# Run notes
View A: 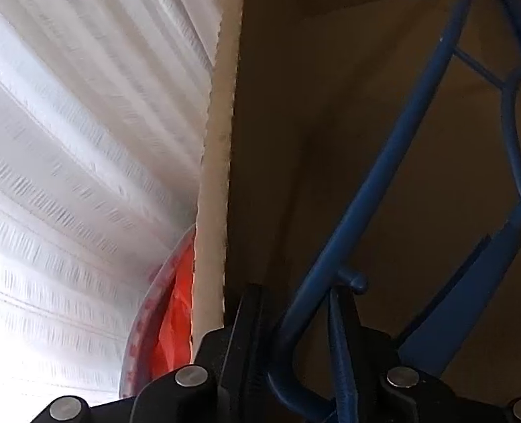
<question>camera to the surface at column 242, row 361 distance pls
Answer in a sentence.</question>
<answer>The distance from the camera to the surface at column 242, row 361 comes out to 8.6 cm.</answer>
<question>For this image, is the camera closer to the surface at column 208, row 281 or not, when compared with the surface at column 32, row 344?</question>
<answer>yes</answer>
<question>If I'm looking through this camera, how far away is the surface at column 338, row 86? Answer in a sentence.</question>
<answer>From the viewpoint of this photo, the surface at column 338, row 86 is 27.6 cm away.</answer>
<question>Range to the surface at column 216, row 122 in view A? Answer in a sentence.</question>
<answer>Seen from the camera, the surface at column 216, row 122 in view A lies at a depth of 14.9 cm.</answer>
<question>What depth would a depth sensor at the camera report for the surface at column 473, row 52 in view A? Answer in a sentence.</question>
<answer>From the lens, the surface at column 473, row 52 in view A is about 25.0 cm away.</answer>
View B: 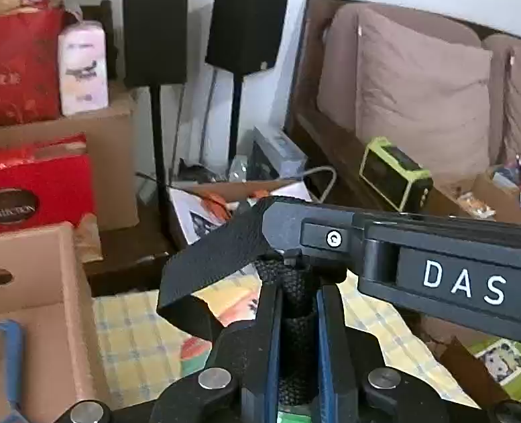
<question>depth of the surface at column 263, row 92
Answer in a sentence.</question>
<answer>In camera coordinates, the surface at column 263, row 92 has a depth of 125.9 cm.</answer>
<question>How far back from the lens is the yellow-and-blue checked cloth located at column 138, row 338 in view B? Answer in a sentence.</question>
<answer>The camera is separated from the yellow-and-blue checked cloth located at column 138, row 338 in view B by 43.8 cm.</answer>
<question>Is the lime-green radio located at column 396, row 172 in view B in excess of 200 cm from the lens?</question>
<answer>no</answer>
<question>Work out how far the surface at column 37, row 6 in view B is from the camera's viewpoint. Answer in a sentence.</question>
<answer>The surface at column 37, row 6 in view B is at a depth of 58.3 cm.</answer>
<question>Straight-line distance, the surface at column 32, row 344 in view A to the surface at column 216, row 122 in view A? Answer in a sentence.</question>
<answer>Measured point to point, the surface at column 32, row 344 in view A and the surface at column 216, row 122 in view A are 26.9 cm apart.</answer>
